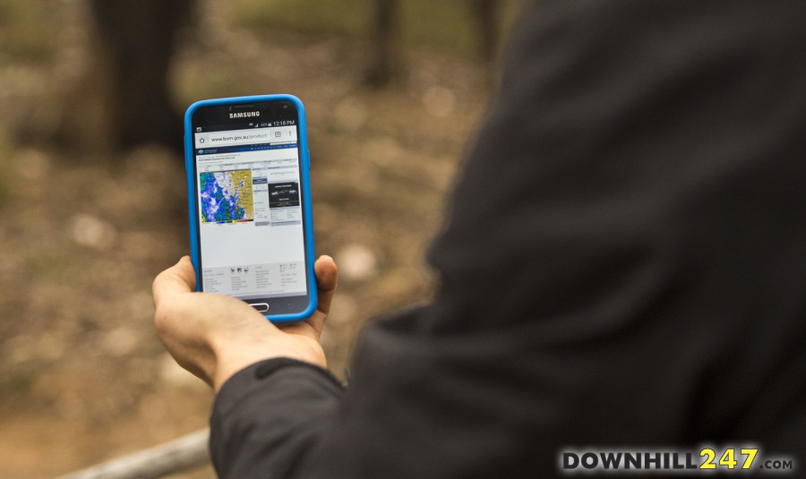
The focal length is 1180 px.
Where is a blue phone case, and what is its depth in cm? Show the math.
Position in the image: (303, 180)
Endpoints: (222, 99), (303, 318)
Span in pixels = sqrt((303 - 222)^2 + (318 - 99)^2) = 233 px
Actual span ≈ 14.6 cm
Depth = focal length * actual span / span in pixels = 1180 * 14.6 / 233 = 73.9 cm
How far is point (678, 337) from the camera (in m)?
0.448
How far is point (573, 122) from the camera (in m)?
0.450
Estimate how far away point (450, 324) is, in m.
0.464
